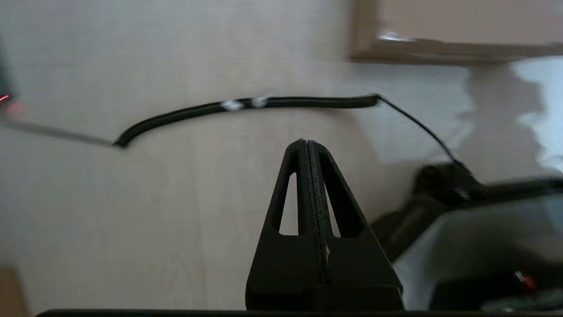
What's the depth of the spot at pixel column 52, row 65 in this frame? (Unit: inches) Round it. 22
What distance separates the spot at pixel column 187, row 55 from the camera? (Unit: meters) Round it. 0.57
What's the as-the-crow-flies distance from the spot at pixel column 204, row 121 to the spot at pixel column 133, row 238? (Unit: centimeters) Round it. 31
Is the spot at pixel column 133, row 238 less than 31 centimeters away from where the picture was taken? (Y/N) N
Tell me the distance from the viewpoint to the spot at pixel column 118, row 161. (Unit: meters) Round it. 0.61
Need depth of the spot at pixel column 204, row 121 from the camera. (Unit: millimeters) 600
